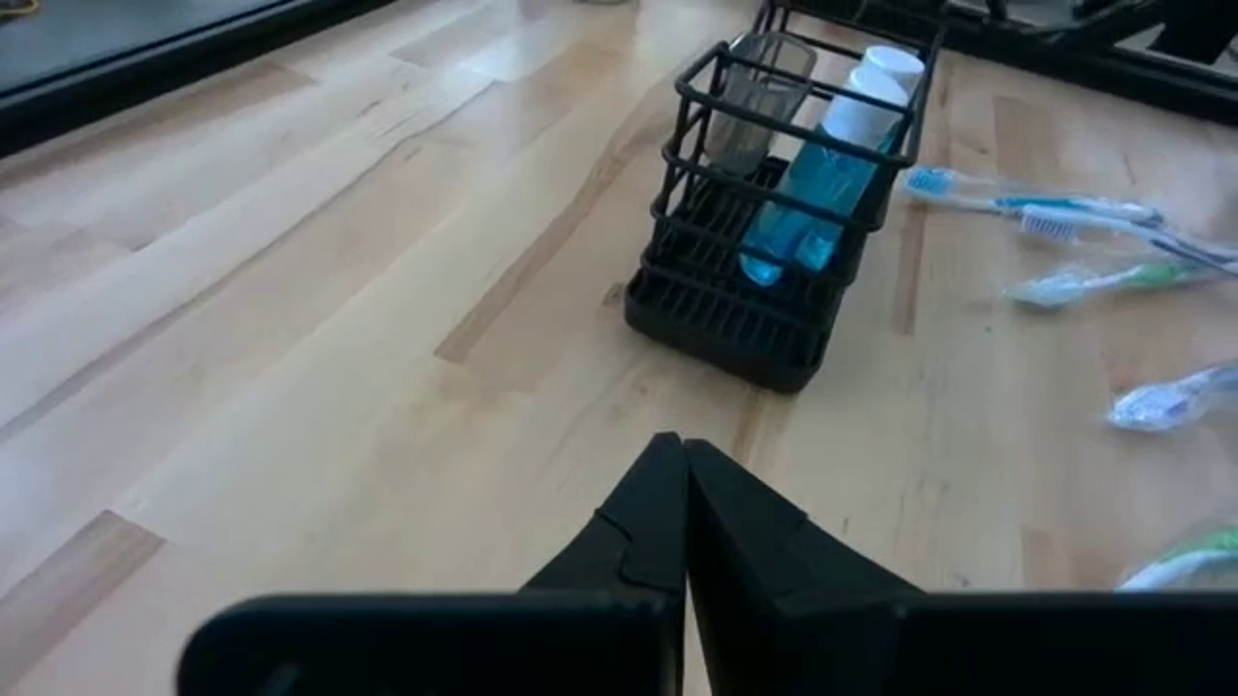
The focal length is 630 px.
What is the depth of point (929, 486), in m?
0.211
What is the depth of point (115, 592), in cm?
15.4
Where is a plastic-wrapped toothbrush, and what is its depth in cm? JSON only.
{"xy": [935, 184], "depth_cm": 36.4}
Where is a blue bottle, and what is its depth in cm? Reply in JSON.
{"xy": [826, 176], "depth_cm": 23.0}
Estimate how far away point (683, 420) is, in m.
0.218
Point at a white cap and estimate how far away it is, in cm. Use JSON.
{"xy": [857, 122], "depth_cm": 22.3}
